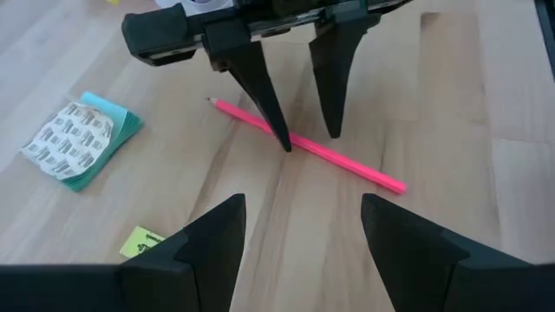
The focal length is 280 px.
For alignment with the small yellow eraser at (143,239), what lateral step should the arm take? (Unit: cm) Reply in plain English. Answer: Looks like 9.9 cm left.
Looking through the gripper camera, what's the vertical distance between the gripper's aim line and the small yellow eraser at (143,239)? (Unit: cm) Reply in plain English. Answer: Looks like 5.7 cm down.
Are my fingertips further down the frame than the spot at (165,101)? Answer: Yes.
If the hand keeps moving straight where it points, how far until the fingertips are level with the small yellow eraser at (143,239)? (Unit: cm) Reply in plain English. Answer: Close to 5.6 cm.
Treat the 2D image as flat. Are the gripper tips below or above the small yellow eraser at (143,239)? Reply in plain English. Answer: In the 2D image, the gripper tips are above the small yellow eraser at (143,239).
